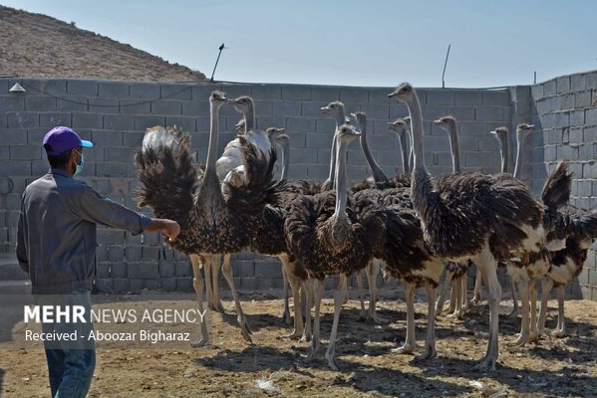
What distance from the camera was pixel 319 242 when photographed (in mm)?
7620

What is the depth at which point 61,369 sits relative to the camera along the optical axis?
4.93 metres

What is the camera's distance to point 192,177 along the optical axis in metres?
8.85

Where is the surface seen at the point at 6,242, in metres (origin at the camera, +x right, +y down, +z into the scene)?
(-3.64, 0.54, 11.55)

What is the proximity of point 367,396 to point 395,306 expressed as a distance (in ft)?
14.3

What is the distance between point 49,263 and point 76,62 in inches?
1013

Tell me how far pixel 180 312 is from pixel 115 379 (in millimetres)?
2873

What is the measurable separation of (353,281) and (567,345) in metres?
3.83

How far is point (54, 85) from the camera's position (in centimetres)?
1161

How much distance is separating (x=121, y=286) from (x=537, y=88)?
19.7 ft

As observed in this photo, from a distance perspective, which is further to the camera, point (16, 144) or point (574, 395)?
point (16, 144)

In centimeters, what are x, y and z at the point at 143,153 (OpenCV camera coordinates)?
(-150, -44, 891)

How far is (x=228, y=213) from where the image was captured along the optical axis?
8595mm

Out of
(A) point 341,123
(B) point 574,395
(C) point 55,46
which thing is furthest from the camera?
(C) point 55,46

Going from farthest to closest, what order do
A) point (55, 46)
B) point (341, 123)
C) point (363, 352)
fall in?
1. point (55, 46)
2. point (341, 123)
3. point (363, 352)

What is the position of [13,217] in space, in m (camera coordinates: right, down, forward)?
(-3.56, 0.23, 11.56)

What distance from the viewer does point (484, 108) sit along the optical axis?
41.0 feet

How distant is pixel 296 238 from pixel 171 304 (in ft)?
11.2

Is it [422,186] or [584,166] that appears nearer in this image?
[422,186]

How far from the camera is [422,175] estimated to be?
7874 millimetres

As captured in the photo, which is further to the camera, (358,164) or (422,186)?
(358,164)

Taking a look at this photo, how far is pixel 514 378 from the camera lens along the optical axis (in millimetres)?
7322

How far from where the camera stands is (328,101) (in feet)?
39.7
